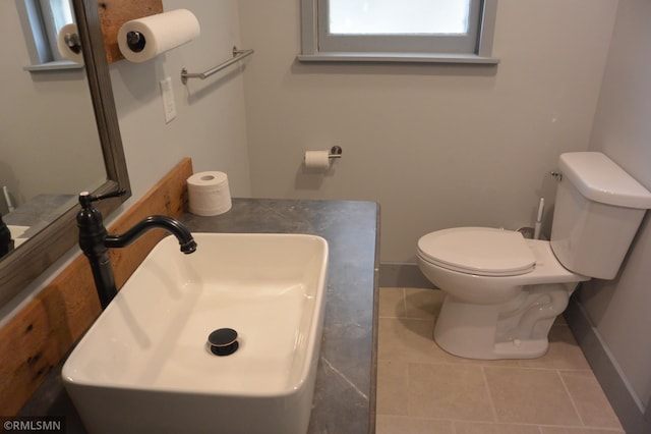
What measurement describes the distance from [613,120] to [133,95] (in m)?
1.81

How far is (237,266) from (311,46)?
1.33 meters

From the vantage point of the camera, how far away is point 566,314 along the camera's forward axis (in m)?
2.43

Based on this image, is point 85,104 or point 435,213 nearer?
point 85,104

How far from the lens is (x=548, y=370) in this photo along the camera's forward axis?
2139mm

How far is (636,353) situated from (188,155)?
171 centimetres

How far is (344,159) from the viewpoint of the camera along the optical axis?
2.46m

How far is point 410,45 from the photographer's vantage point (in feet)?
7.45

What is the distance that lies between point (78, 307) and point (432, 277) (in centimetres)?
145

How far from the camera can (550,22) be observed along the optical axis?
2.09 metres

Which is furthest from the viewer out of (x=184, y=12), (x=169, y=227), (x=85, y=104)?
(x=184, y=12)

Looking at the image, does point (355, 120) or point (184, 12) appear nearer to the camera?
point (184, 12)

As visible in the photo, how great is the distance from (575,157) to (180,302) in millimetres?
1693

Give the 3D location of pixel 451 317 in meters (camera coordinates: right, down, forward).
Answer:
(0.55, 0.44, 2.21)

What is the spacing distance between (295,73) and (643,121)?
140cm

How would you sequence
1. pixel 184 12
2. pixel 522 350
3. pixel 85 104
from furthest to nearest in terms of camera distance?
pixel 522 350 → pixel 184 12 → pixel 85 104

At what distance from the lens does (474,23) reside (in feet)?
7.22

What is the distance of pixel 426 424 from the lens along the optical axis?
6.20 feet

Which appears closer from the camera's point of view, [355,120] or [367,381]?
[367,381]

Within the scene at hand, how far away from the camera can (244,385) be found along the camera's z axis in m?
0.94

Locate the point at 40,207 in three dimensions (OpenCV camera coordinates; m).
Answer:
(-0.54, -0.02, 0.95)

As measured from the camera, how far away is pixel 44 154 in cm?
97

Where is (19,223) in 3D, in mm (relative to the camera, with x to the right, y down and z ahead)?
(-538, 12, 893)
